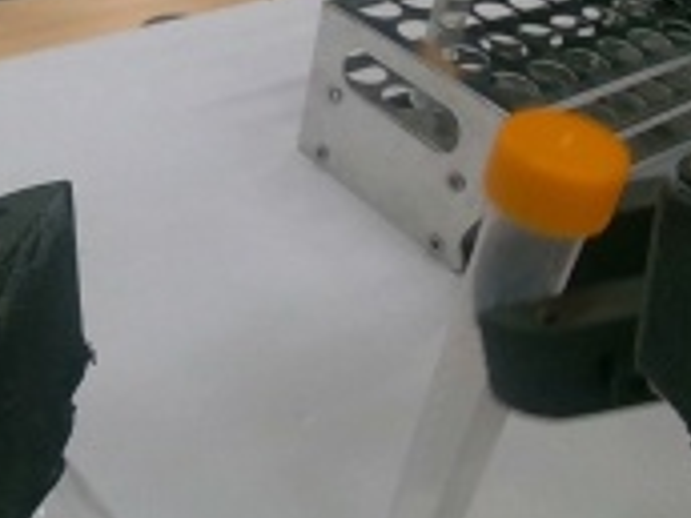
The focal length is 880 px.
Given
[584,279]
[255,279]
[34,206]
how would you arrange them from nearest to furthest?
[34,206] < [584,279] < [255,279]

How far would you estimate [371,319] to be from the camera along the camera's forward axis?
12.70 inches

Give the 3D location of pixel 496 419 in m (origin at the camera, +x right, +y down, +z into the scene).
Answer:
(0.028, 0.030, 0.167)

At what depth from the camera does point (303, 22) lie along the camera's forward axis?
0.50 meters

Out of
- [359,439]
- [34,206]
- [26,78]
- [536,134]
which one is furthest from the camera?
[26,78]

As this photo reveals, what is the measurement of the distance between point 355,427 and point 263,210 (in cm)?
11.3

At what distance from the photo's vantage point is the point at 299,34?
48.9 centimetres

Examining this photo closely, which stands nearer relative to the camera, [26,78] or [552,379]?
[552,379]

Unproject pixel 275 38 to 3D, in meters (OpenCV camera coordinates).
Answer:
(-0.040, -0.124, 0.482)

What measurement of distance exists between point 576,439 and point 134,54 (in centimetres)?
28.8

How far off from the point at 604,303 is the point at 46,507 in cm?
10.6

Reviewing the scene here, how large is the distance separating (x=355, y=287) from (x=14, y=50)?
25.8 centimetres

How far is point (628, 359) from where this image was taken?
143 mm

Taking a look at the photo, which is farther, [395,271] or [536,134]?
[395,271]

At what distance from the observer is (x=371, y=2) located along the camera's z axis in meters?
0.36

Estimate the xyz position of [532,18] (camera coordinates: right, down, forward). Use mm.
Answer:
(78, -102, 373)

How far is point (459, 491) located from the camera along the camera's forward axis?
0.17 m

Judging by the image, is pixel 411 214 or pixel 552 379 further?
pixel 411 214

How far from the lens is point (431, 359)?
313mm

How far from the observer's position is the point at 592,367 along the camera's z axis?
14.5 centimetres

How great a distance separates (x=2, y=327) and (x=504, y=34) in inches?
12.24

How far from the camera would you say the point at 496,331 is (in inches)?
5.74

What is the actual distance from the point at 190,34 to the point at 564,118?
35.9 centimetres
